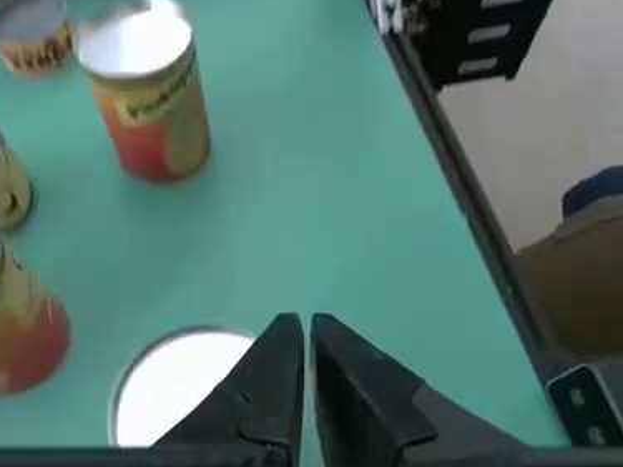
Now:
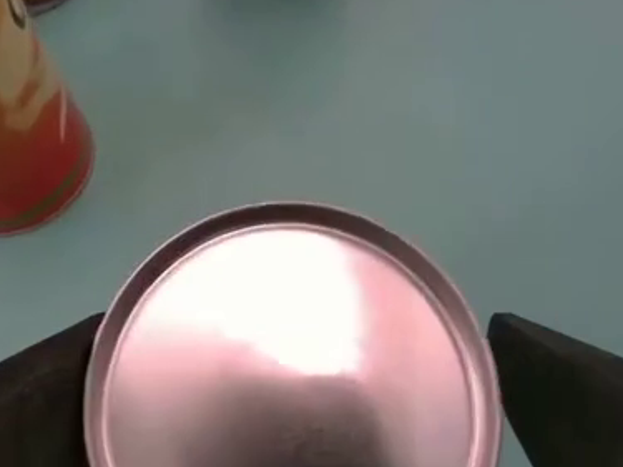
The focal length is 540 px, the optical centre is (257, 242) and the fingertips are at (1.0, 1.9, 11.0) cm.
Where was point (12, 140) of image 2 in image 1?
[25, 334]
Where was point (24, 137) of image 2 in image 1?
[31, 330]
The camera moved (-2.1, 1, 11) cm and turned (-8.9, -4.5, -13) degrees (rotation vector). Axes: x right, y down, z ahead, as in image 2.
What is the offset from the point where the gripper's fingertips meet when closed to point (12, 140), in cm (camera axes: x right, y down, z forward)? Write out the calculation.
In image 1: (25, 334)
Lens distortion: small
Without the rotation = (25, 334) rotated by (8.9, 4.5, 13) degrees = (70, 201)
Disparity in y = 201 − 140 = 61 px
Pixels from centre = 201 − 242 = -41 px
Depth = (focal length × move down − pixels from centre × move ahead) ÷ disparity = (540 × 1 − (-41) × 11) ÷ 61 = (540 − (-451)) ÷ 61 = 991 ÷ 61 = 16.2 cm
Right of the camera = (x − centre x) × depth ÷ focal length = (12 − 257) × 16.2 ÷ 540 = -7.3 cm
Down from the camera = (y − centre y) × depth ÷ focal length = (140 − 242) × 16.2 ÷ 540 = -3.1 cm
Offset = (right, down, depth) − fingertips = (-7.3, -3.1, 16.2) − (1.0, 1.9, 11.0) = (-8.3, -5.0, 5.2) cm
Would the fingertips close on that exact spot? no
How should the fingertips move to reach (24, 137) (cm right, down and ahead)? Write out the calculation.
In image 1: (31, 330)
Lens distortion: small
Without the rotation = (31, 330) rotated by (8.9, 4.5, 13) degrees = (76, 198)
Disparity in y = 198 − 137 = 61 px
Pixels from centre = 198 − 242 = -44 px
Depth = (focal length × move down − pixels from centre × move ahead) ÷ disparity = (540 × 1 − (-44) × 11) ÷ 61 = (540 − (-484)) ÷ 61 = 1024 ÷ 61 = 16.8 cm
Right of the camera = (x − centre x) × depth ÷ focal length = (24 − 257) × 16.8 ÷ 540 = -7.2 cm
Down from the camera = (y − centre y) × depth ÷ focal length = (137 − 242) × 16.8 ÷ 540 = -3.3 cm
Offset = (right, down, depth) − fingertips = (-7.2, -3.3, 16.8) − (1.0, 1.9, 11.0) = (-8.2, -5.2, 5.8) cm
Would the fingertips close on that exact spot? no
